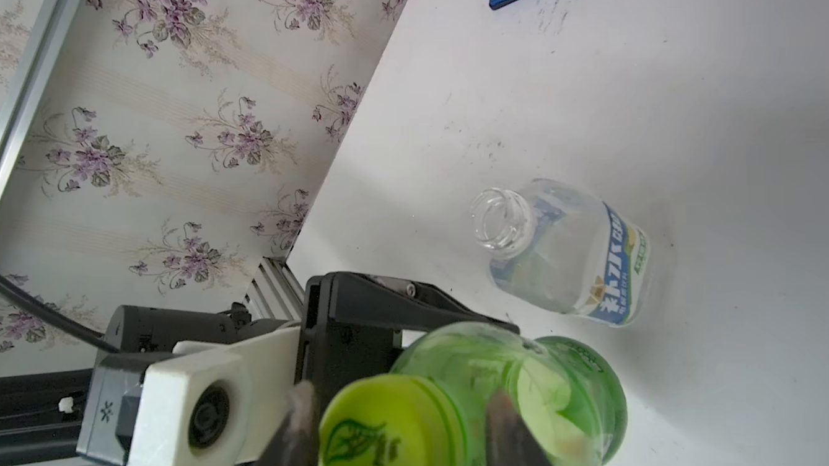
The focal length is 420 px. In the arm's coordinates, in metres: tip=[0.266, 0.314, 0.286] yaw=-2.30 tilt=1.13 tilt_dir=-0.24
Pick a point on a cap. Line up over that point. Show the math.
Cap: at (387, 460)
Going straight down, the gripper lands at: (396, 415)
Offset right in the picture ≈ 0.000 m
Offset up in the picture ≈ -0.008 m
Picture right, in the arm's axes = (cos(yaw), sin(yaw)) = (cos(-2.30), sin(-2.30)) = (-0.666, -0.746)
Picture up, in the arm's axes = (-sin(yaw), cos(yaw)) = (0.746, -0.666)
Move = offset right · picture right + offset up · picture up = 0.000 · (-0.666, -0.746) + (-0.008) · (0.746, -0.666) = (-0.006, 0.005) m
New position = tip + move = (0.266, 0.314) + (-0.006, 0.005) = (0.260, 0.319) m
Length of the move = √((-0.006)² + 0.005²) = 0.008 m
Lined up already (within 0.02 m)? 0.008 < 0.02, so yes
